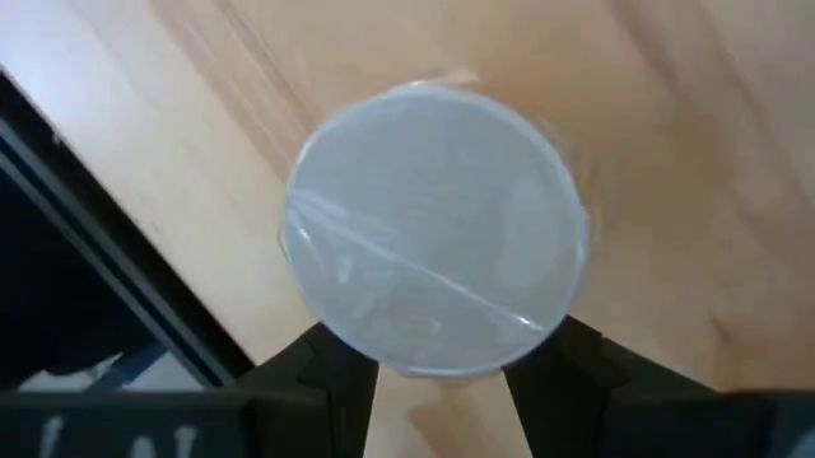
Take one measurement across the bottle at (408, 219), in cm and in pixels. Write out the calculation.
Actual size: about 4.3 cm
Endpoints: (294, 169), (573, 291)
Apparent size = sqrt((573 - 294)^2 + (291 - 169)^2) = 305 px
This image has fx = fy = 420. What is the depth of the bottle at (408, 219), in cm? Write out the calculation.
Distance = focal length * actual size / apparent size = 420 * 4.3 / 305 = 5.9 cm
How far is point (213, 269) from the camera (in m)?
0.14
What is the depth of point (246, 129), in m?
0.12
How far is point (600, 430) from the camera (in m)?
0.06
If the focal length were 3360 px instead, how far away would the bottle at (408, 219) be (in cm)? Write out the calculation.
Distance = focal length * actual size / apparent size = 3360 * 4.3 / 305 = 47.4 cm
